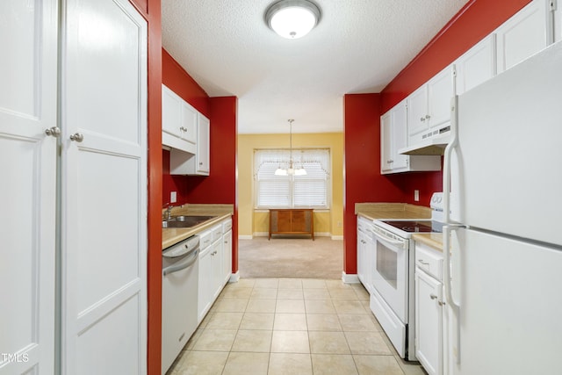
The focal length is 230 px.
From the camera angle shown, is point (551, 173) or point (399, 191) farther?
point (399, 191)

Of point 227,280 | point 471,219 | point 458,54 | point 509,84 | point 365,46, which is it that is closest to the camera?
point 509,84

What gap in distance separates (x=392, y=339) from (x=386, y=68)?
8.46ft

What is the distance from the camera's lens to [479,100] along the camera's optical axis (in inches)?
34.2

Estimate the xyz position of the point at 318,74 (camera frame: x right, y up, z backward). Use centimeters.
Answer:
(42, 127, -261)

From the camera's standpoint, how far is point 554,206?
620mm

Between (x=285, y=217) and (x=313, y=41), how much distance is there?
4.00 meters

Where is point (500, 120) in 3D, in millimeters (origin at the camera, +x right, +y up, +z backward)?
(734, 223, -780)

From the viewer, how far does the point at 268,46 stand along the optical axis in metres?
2.09

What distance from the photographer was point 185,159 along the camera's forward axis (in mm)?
2689

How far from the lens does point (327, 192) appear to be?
5.71 metres

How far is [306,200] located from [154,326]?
4.74 m

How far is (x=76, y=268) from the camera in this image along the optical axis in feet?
2.58

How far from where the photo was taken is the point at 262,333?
2.02 meters

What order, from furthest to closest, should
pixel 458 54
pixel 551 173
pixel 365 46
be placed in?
pixel 365 46, pixel 458 54, pixel 551 173

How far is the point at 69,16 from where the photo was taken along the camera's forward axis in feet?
2.51

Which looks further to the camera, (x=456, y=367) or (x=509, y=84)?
(x=456, y=367)

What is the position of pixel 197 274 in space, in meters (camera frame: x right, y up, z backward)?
(-0.68, -0.70, -1.88)

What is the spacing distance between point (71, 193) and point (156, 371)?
1.11 metres

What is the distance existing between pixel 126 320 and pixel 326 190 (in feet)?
16.6

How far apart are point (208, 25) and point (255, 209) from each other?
14.3ft

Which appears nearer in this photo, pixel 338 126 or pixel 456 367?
pixel 456 367

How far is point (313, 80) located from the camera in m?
2.77
